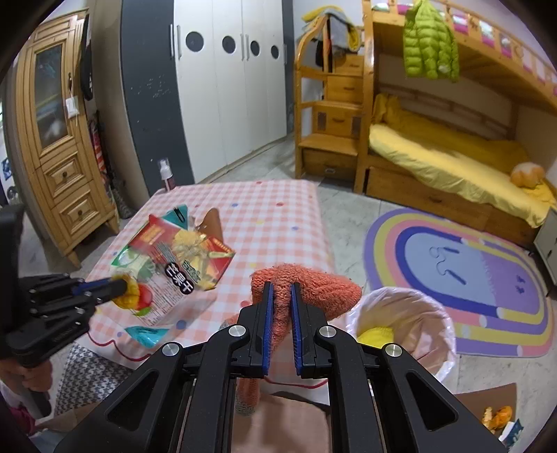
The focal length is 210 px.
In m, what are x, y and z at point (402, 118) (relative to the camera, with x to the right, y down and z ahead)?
(1.208, -1.176, 1.647)

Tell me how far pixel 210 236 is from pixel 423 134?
2166 millimetres

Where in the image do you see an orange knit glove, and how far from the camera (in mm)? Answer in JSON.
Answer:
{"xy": [313, 289], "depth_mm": 122}

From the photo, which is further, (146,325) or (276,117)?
(276,117)

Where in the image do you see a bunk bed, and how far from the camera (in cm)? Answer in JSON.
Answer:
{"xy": [453, 157], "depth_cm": 109.5}

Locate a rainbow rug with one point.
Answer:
(470, 272)

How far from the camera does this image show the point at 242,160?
1857 mm

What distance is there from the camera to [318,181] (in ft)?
4.929

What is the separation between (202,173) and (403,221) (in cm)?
139.9

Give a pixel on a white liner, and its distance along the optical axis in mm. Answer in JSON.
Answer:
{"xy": [411, 314], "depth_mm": 437}

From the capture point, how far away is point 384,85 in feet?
5.885

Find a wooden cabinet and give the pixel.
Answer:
(59, 146)

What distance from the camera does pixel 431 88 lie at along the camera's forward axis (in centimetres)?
152.6

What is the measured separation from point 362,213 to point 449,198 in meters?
0.609

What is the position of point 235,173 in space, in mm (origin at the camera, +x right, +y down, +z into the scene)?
(-377, -524, 1701)

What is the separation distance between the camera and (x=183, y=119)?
113.8cm

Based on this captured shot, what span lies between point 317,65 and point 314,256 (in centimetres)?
244.9

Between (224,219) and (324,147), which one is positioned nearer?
(224,219)

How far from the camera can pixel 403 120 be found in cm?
163.9

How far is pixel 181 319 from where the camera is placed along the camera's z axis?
24.2 cm

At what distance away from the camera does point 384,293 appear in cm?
43.5

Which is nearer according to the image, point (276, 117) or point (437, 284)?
point (437, 284)
